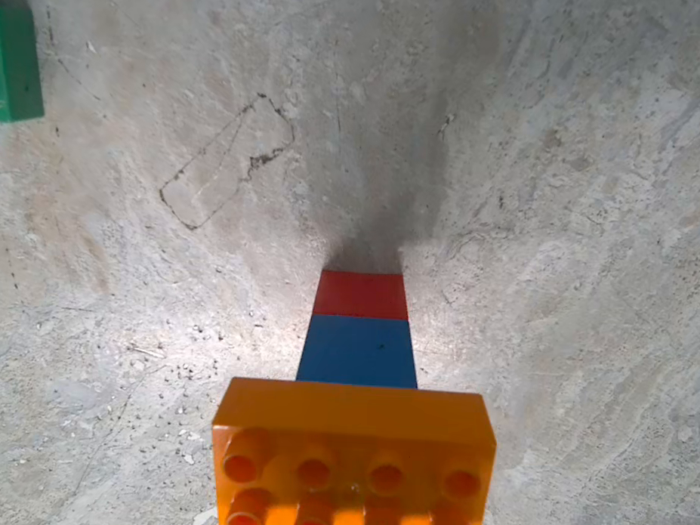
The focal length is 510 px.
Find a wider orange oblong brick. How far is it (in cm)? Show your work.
Pixel: (355, 458)
Edges: (213, 455), (491, 464)
Size in pixels = √((491 - 213)² + (464 - 455)²) = 278 px
True size ≈ 6.3 cm
Distance = focal length · true size / size in pixels = 510 · 6.3 / 278 = 11.6 cm
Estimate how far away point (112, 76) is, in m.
0.17
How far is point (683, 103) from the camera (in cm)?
17.2
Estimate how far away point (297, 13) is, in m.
0.17
